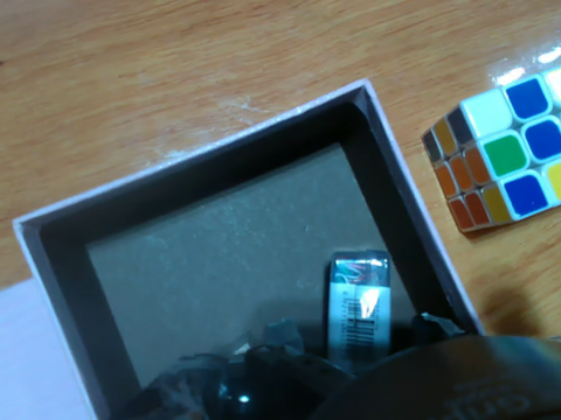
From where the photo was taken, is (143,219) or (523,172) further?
(143,219)

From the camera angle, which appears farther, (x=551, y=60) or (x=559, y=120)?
(x=551, y=60)

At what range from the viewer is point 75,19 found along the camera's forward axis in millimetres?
278

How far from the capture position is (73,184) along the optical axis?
0.882 feet

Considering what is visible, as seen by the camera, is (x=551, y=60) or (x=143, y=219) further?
(x=551, y=60)

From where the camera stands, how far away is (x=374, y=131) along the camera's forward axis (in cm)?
21.9

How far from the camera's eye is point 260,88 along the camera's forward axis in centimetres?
28.0

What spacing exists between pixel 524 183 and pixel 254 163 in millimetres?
118

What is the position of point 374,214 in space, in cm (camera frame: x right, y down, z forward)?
(4.8, 0.2, 27.2)

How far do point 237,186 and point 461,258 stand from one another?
4.75 inches

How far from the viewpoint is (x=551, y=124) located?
22.6 cm

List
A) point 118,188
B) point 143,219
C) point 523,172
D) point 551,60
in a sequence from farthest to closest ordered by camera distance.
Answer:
point 551,60 → point 143,219 → point 523,172 → point 118,188

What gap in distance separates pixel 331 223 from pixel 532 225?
104mm

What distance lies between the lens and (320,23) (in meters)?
0.28

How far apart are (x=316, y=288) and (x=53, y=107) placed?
16.5 cm

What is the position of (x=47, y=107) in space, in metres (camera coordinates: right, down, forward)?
(-0.121, -0.053, 0.272)

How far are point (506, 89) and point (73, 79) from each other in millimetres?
210

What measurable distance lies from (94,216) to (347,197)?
12.5 cm

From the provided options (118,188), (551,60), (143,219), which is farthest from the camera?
(551,60)

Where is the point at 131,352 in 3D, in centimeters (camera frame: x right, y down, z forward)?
(-7.3, 7.1, 25.9)

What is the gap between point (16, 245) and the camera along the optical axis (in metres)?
0.26

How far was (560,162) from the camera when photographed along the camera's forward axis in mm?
225

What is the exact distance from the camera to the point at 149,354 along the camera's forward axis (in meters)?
0.26
